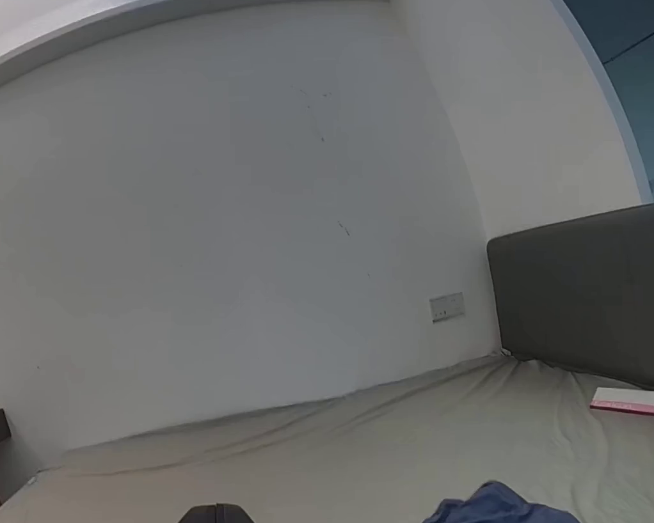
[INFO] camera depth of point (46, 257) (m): 1.178
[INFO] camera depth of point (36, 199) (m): 1.197
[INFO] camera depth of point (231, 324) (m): 1.332
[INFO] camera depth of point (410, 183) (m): 1.596
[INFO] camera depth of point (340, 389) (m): 1.406
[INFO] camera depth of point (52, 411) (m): 1.092
